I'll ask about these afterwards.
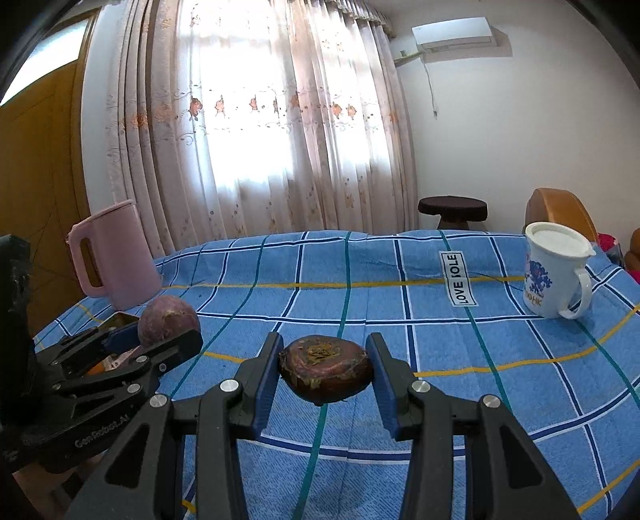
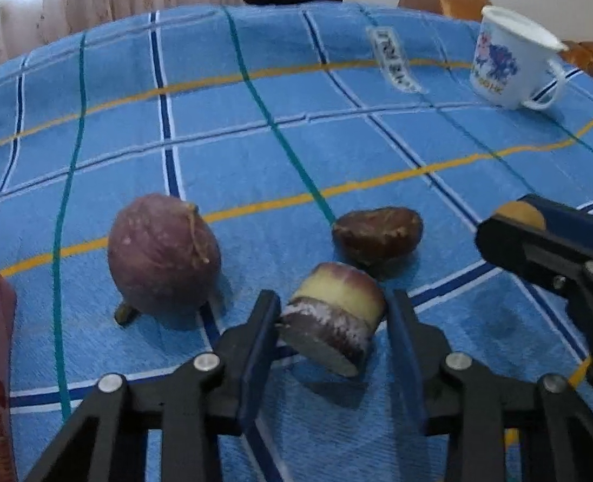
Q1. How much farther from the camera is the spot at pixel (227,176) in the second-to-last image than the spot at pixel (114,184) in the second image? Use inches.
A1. 35.7 inches

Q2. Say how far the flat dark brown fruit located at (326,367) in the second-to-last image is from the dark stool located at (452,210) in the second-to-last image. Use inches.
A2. 75.8 inches

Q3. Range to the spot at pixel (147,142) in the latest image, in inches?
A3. 8.4 inches

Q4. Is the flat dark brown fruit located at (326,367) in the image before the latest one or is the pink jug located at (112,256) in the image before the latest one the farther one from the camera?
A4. the pink jug

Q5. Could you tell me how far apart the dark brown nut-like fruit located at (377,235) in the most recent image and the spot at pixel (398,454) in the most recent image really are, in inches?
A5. 3.6 inches

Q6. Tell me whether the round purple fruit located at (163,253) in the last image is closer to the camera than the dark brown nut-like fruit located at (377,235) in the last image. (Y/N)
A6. Y

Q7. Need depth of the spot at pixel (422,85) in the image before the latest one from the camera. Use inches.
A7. 68.1 inches

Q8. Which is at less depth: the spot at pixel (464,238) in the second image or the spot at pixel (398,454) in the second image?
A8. the spot at pixel (398,454) in the second image

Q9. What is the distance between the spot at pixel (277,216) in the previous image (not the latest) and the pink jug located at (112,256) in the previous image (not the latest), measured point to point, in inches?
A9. 40.7 inches

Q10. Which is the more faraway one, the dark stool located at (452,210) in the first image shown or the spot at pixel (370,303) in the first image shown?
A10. the dark stool located at (452,210) in the first image shown

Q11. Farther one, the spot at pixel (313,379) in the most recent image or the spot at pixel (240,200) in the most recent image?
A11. the spot at pixel (240,200) in the most recent image

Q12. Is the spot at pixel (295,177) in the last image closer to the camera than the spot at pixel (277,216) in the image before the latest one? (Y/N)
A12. Y

